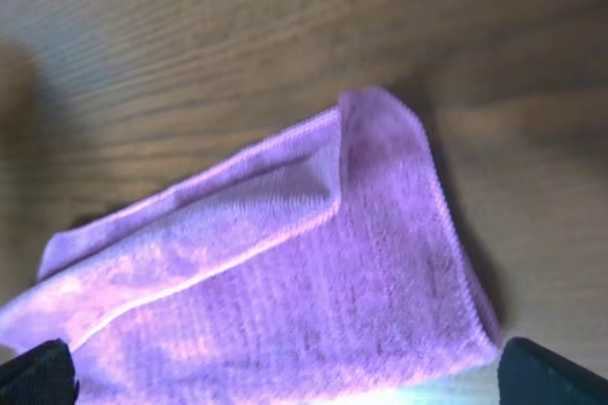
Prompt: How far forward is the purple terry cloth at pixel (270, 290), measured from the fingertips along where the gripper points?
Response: Approximately 11.8 cm.

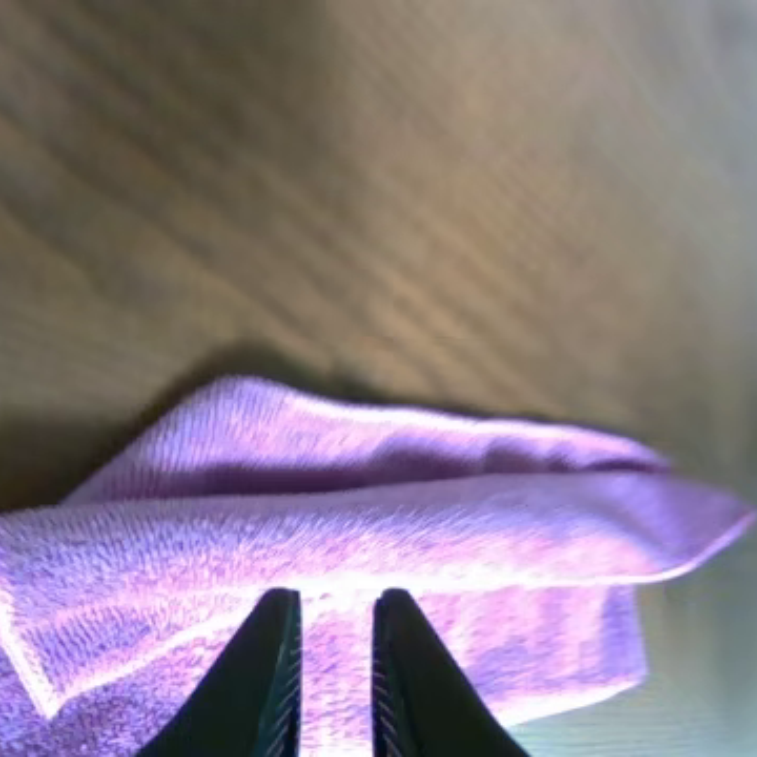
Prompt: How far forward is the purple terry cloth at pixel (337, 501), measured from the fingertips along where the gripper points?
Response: Approximately 9.6 cm.

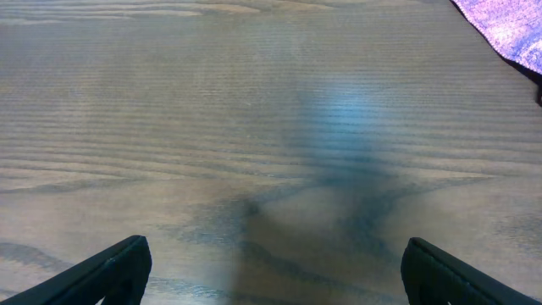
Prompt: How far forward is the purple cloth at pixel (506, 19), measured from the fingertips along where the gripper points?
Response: Approximately 19.9 cm.

